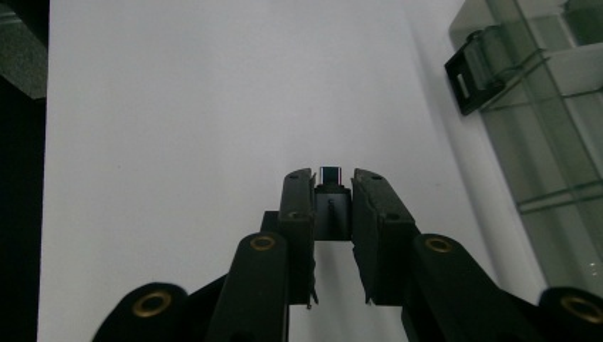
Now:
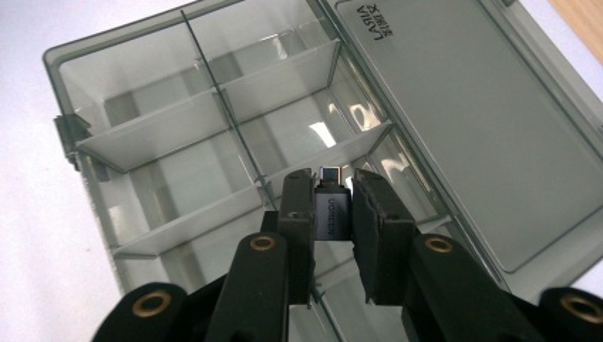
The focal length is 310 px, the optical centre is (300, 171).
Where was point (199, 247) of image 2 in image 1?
[567, 214]
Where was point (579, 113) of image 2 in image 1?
out of view
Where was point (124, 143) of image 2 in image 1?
[553, 72]
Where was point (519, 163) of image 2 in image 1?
out of view
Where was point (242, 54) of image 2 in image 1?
out of view
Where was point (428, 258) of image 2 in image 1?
on the gripper
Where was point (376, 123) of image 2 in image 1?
out of view
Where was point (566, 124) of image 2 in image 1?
out of view
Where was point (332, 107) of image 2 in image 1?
out of view
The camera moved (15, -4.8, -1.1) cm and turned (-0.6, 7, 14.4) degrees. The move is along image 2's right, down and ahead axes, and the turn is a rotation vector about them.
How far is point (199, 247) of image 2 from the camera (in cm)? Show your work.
In image 1: (567, 214)
Lens distortion: small
With the camera's turn undone = (567, 214) rotated by (0.6, -7, -14.4) degrees = (509, 150)
Disparity in x = 509 - 199 = 310 px
Pixels from centre = 509 - 300 = 209 px
Depth = (focal length * move right - pixels from centre * move ahead) / disparity = (310 * 15 - 209 * (-1.1)) / 310 = (4650 - (-229.9)) / 310 = 4879.9 / 310 = 15.7 cm
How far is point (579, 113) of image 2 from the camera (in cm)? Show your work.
In image 1: out of view, so can't triangulate
Depth ~ 18.6 cm
